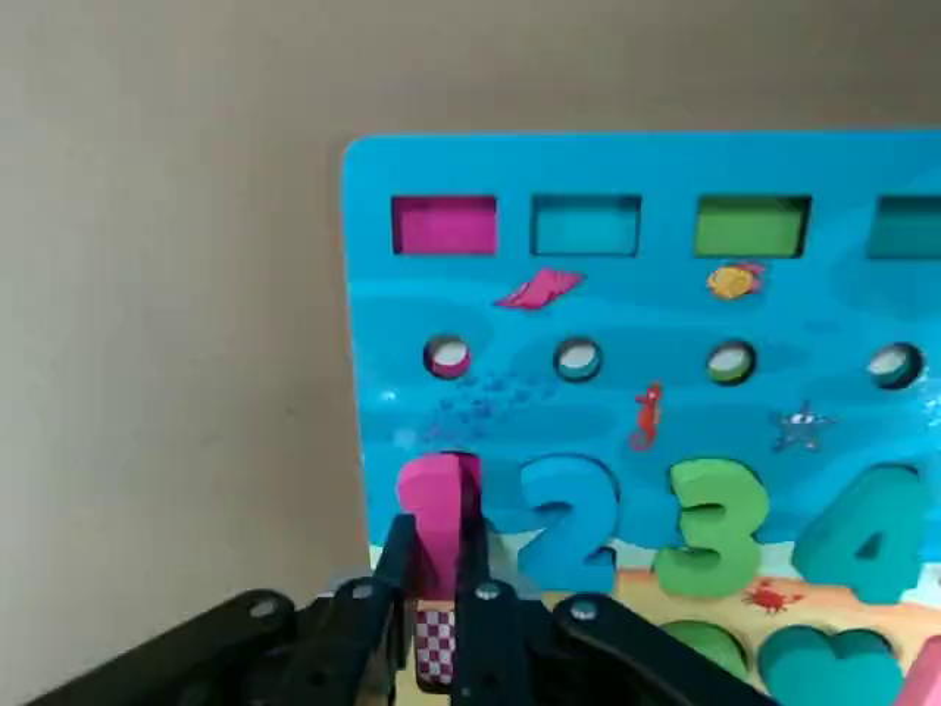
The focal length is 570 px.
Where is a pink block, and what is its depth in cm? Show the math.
Pixel: (438, 484)
Edges: (438, 453), (438, 599)
Span in pixels = 599 - 453 = 146 px
True span ≈ 3.6 cm
Distance = focal length × true span / span in pixels = 570 × 3.6 / 146 = 14.1 cm
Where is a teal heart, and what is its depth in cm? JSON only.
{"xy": [809, 668], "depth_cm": 15.7}
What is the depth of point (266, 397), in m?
0.16
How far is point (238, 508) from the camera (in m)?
0.17
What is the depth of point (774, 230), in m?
0.13
